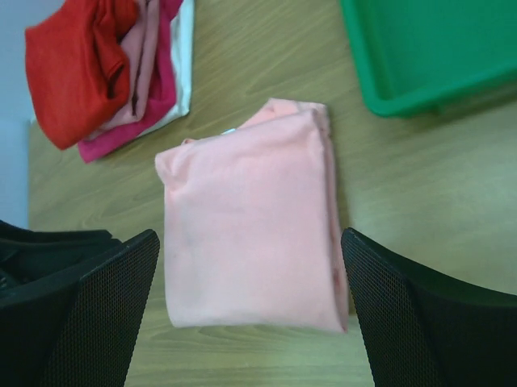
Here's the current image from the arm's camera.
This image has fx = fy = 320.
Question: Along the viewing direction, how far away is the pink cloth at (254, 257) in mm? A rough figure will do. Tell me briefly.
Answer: About 322 mm from the camera.

